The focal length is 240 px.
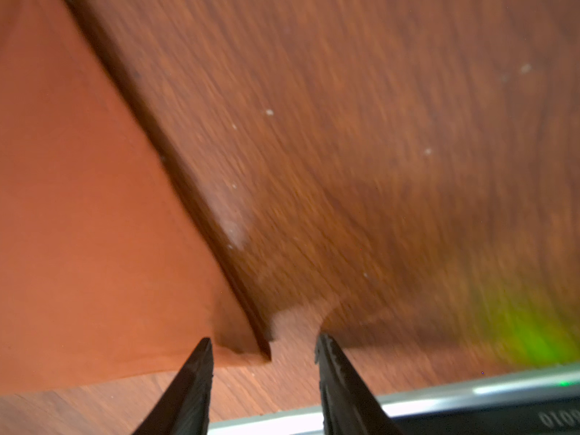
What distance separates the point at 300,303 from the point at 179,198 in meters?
0.06

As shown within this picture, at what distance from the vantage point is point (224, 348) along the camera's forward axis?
0.349ft

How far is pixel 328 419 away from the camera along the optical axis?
0.09 m

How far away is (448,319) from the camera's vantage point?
0.09 m

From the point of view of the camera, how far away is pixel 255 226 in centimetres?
8.0

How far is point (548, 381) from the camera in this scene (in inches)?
3.70

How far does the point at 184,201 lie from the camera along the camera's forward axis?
80 mm

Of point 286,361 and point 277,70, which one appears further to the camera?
point 286,361

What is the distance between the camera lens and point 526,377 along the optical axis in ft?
0.31

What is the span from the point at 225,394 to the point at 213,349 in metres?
0.03

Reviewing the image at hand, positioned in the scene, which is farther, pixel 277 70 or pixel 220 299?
pixel 220 299

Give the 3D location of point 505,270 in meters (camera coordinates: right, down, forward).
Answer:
(0.064, 0.015, 0.078)

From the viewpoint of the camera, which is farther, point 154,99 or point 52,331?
point 52,331

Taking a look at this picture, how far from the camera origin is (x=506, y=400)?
9.7 cm

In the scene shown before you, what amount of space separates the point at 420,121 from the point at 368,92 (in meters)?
0.01

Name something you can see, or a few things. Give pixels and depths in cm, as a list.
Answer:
- metal rail (497, 388): 9.9 cm
- green glow (531, 339): 8.7 cm
- rust-orange skirt (63, 225): 8.8 cm

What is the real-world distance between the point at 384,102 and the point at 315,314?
7.0cm

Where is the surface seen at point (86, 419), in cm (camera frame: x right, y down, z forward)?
(-13.7, 12.7, 15.4)
